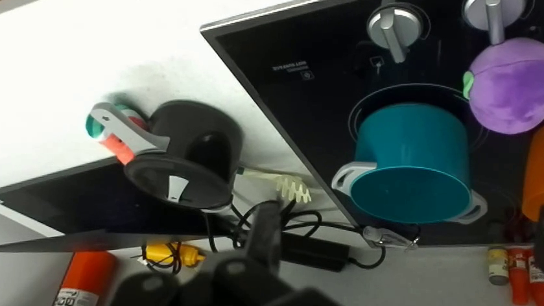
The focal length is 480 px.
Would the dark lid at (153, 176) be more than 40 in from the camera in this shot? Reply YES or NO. NO.
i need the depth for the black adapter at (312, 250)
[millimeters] 774 mm.
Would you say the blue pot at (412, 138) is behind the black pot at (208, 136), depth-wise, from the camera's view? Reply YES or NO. NO.
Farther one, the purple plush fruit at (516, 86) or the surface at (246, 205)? The surface at (246, 205).
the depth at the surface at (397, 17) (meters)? 0.363 m.
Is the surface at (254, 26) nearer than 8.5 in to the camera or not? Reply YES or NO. NO.
